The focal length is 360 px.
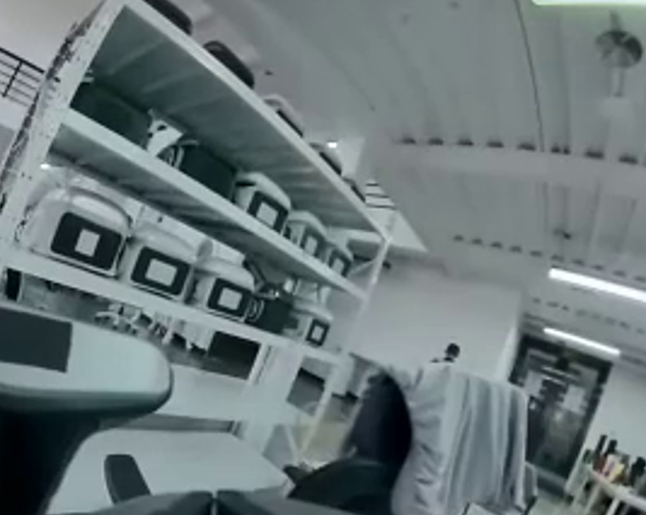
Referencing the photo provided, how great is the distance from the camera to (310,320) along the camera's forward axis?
216.9 cm

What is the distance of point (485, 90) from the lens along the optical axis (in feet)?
7.79

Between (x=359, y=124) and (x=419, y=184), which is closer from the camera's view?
(x=359, y=124)

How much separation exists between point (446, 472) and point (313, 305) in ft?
6.04

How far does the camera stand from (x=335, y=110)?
2810 millimetres

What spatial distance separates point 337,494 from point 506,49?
2.40 meters

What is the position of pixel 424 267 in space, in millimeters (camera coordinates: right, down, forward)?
(1567, 134, 5798)

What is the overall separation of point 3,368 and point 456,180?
12.379 feet

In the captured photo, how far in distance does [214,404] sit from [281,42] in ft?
7.11

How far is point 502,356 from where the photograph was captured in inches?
194.64

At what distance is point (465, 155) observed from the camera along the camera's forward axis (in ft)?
9.89

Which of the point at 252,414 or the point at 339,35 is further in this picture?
the point at 339,35

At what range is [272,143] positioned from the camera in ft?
5.49

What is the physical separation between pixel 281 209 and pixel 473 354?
171.56 inches

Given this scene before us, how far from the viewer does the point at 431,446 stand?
15.88 inches

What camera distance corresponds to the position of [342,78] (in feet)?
8.88

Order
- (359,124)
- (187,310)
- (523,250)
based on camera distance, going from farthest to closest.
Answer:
1. (523,250)
2. (359,124)
3. (187,310)

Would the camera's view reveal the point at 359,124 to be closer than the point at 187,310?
No

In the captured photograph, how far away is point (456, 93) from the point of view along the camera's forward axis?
8.219 feet

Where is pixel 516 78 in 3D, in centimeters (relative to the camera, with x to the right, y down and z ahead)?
(120.8, -108.3, 215.6)

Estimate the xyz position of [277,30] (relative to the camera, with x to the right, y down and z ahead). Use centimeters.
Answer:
(-21.6, -139.3, 209.6)

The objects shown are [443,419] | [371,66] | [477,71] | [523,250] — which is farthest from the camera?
[523,250]

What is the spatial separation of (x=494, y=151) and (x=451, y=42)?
1066mm
